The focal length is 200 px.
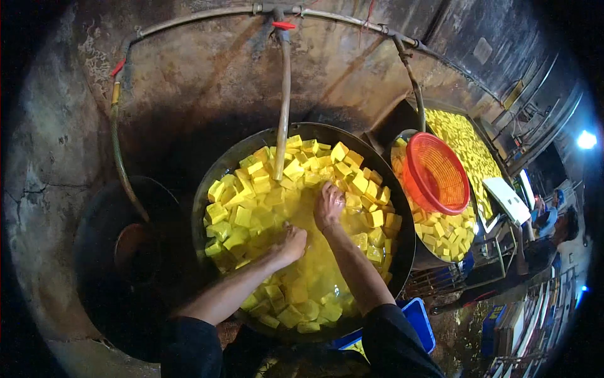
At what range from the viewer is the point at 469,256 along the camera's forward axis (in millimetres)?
1151

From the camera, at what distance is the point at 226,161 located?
0.493 meters

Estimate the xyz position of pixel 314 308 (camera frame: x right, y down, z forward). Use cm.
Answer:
(3.2, 29.1, 41.7)

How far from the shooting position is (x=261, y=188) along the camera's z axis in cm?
53.6

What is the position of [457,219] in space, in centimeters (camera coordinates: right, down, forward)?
(63.1, 11.4, 58.9)

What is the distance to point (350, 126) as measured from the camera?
4.294ft

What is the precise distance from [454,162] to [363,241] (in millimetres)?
485

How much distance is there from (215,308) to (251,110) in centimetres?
92.9

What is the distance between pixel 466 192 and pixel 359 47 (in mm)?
807

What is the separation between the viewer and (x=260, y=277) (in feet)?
1.034

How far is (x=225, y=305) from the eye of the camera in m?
0.258

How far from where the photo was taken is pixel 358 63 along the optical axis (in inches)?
32.49

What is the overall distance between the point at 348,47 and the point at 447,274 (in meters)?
1.705

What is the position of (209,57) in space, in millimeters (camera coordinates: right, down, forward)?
(-376, -545, 592)

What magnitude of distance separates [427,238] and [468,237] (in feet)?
0.873

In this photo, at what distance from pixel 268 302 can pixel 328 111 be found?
1067 millimetres

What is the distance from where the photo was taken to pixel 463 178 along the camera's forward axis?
0.534 m

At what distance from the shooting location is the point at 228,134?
999 millimetres
